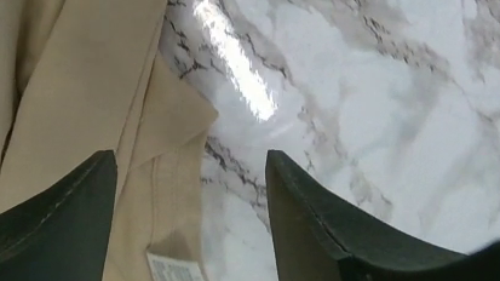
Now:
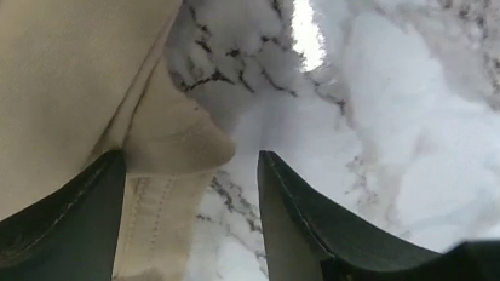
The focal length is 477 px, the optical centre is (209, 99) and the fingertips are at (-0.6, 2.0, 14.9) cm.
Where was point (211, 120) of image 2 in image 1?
[198, 97]
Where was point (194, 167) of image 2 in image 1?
[191, 137]
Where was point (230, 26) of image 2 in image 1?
[198, 29]
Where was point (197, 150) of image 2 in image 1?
[192, 123]
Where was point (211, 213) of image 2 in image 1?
[211, 175]
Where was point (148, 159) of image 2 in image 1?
[159, 136]
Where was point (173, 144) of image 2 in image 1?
[175, 121]
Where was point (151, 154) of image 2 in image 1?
[161, 132]
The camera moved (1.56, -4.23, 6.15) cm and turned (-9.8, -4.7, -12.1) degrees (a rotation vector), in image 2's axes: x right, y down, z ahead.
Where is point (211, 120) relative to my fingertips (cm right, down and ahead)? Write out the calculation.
Same point in image 1: (198, 97)
Lens distortion: small
Without the rotation = (198, 97) rotated by (9.8, 4.7, 12.1) degrees = (246, 17)
Parallax in y = 17 − 120 = -103 px
Pixels from centre = 17 − 99 = -82 px
Depth = (focal length × move down − pixels from centre × move ahead) / parallax = (477 × (-4.23) − (-82) × 6.15) / (-103) = (-2017.71 − (-504.3)) / (-103) = -1513.41 / (-103) = 14.7 cm
Right of the camera = (x − centre x) × depth / focal length = (211 − 209) × 14.7 / 477 = 0.1 cm
Down from the camera = (y − centre y) × depth / focal length = (120 − 99) × 14.7 / 477 = 0.6 cm
From the fingertips = (right, down, depth) − fingertips = (0.1, 0.6, 14.7) − (-0.6, 2.0, 14.9) = (0.7, -1.4, -0.2) cm
Between the fingers? maybe
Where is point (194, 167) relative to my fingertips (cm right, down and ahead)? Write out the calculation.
Same point in image 1: (191, 137)
Lens distortion: small
Without the rotation = (191, 137) rotated by (9.8, 4.7, 12.1) degrees = (231, 55)
Parallax in y = 55 − 167 = -112 px
Pixels from centre = 55 − 99 = -44 px
Depth = (focal length × move down − pixels from centre × move ahead) / parallax = (477 × (-4.23) − (-44) × 6.15) / (-112) = (-2017.71 − (-270.6)) / (-112) = -1747.11 / (-112) = 15.6 cm
Right of the camera = (x − centre x) × depth / focal length = (194 − 209) × 15.6 / 477 = -0.5 cm
Down from the camera = (y − centre y) × depth / focal length = (167 − 99) × 15.6 / 477 = 2.2 cm
From the fingertips = (right, down, depth) − fingertips = (-0.5, 2.2, 15.6) − (-0.6, 2.0, 14.9) = (0.1, 0.2, 0.7) cm
Between the fingers? yes
